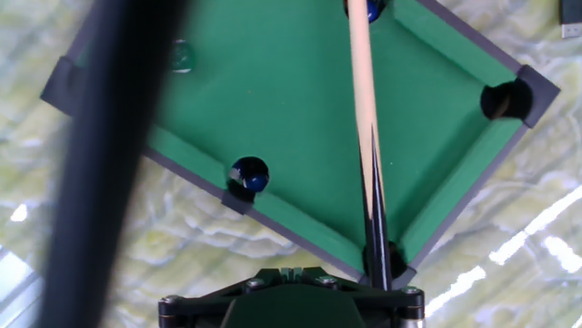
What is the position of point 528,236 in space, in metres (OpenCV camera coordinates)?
(0.261, 0.074, 0.459)

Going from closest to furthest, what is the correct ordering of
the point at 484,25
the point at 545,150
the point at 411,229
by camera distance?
the point at 411,229, the point at 484,25, the point at 545,150

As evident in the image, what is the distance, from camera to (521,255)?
0.465 meters

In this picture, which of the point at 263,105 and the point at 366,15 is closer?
the point at 366,15

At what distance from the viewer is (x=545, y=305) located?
48.2 centimetres

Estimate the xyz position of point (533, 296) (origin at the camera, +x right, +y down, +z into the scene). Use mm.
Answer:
(277, 147, 478)

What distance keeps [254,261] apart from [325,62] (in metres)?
0.228

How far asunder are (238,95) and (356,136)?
10.9cm

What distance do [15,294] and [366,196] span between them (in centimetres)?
39.1

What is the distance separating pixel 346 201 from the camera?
14.86 inches

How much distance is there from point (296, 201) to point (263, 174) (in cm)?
3.9

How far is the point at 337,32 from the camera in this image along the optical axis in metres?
0.342

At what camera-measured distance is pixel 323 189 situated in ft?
1.227

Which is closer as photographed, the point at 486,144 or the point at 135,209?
the point at 486,144

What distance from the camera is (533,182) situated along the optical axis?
0.444 metres

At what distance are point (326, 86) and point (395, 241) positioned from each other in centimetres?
15.9

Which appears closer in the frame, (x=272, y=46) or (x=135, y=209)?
(x=272, y=46)

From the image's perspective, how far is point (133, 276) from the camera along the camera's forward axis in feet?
1.462

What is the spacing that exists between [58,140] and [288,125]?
23.2 centimetres

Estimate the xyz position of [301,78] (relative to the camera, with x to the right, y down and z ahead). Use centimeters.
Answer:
(0.6, -7.7, 35.0)

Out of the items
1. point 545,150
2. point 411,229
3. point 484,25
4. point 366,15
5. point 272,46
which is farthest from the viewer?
point 545,150

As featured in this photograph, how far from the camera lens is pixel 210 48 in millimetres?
339

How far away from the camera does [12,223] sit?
42.4 centimetres
